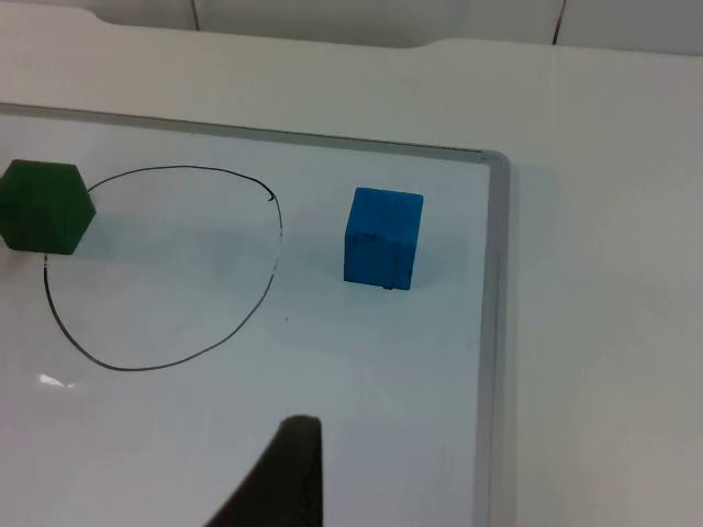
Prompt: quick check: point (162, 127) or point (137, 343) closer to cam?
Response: point (137, 343)

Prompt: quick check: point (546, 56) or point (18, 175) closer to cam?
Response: point (18, 175)

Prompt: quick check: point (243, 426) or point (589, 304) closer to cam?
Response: point (243, 426)

